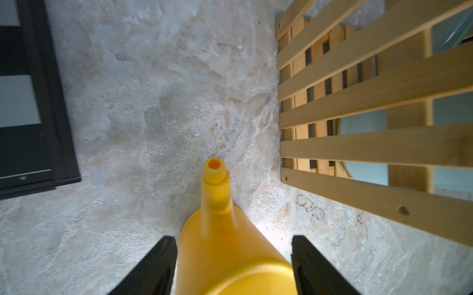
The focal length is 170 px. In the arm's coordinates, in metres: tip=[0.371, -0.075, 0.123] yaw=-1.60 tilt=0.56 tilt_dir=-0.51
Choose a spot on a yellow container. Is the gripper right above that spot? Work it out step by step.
Yellow container: at (229, 260)
Spot straight below the gripper: (222, 222)
Gap right in the picture ≈ -0.001 m
Gap up in the picture ≈ -0.014 m
Picture right, in the arm's axes = (cos(yaw), sin(yaw)) = (cos(-1.60), sin(-1.60)) = (-0.029, -1.000)
Picture up, in the arm's axes = (-sin(yaw), cos(yaw)) = (1.000, -0.029)
Move = gap right × picture right + gap up × picture up = -0.001 × (-0.029, -1.000) + (-0.014) × (1.000, -0.029) = (-0.014, 0.001) m
Target = tip + move = (0.371, -0.075) + (-0.014, 0.001) = (0.357, -0.074) m
Length of the move = √((-0.014)² + 0.001²) = 0.014 m
Lined up (within 0.02 m)? 0.014 < 0.02, so yes
